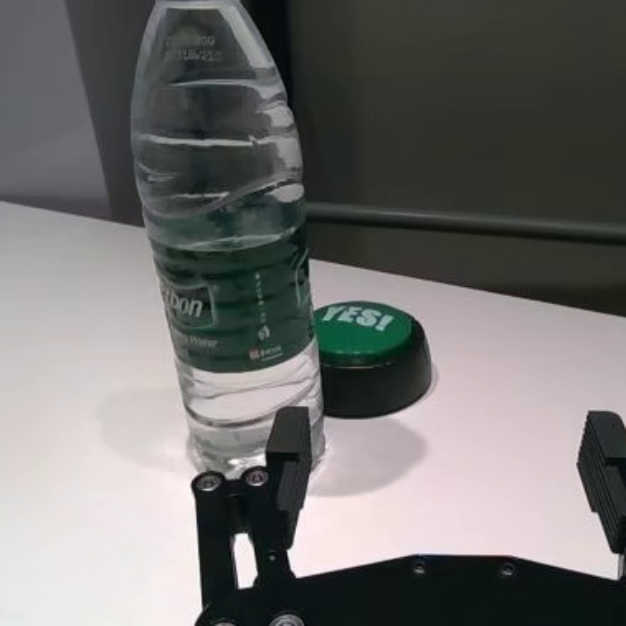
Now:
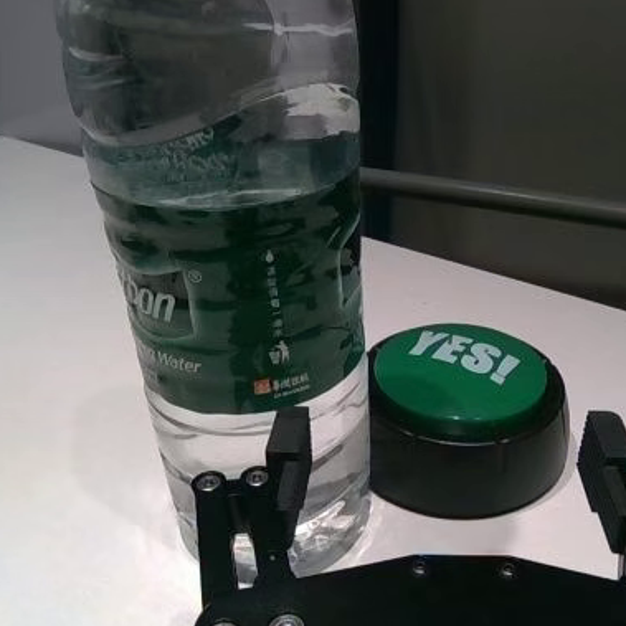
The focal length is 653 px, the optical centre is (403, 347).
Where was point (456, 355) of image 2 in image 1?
[353, 317]
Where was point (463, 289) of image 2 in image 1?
[359, 285]
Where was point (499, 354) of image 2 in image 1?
[380, 314]
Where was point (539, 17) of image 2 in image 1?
[407, 68]
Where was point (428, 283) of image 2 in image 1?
[334, 282]
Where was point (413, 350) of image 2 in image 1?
[325, 318]
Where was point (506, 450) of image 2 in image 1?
[388, 369]
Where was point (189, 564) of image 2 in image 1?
hidden
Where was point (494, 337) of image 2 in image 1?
[378, 307]
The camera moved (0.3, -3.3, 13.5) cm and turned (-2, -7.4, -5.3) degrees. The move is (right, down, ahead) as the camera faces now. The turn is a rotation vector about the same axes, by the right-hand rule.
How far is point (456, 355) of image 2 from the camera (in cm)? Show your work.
In image 1: (353, 317)
Lens distortion: small
Corrected for the turn = (353, 317) rotated by (2, 7.4, 5.3) degrees = (441, 294)
Parallax in y = 294 - 355 = -61 px
Pixels from centre = 294 - 347 = -53 px
Depth = (focal length × move down - pixels from centre × move ahead) / parallax = (653 × (-3.3) - (-53) × 13.5) / (-61) = (-2154.9 - (-715.5)) / (-61) = -1439.4 / (-61) = 23.6 cm
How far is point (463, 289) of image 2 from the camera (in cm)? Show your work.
In image 1: (359, 285)
Lens distortion: small
Corrected for the turn = (359, 285) rotated by (2, 7.4, 5.3) degrees = (450, 262)
Parallax in y = 262 - 289 = -27 px
Pixels from centre = 262 - 347 = -85 px
Depth = (focal length × move down - pixels from centre × move ahead) / parallax = (653 × (-3.3) - (-85) × 13.5) / (-27) = (-2154.9 - (-1147.5)) / (-27) = -1007.4 / (-27) = 37.3 cm
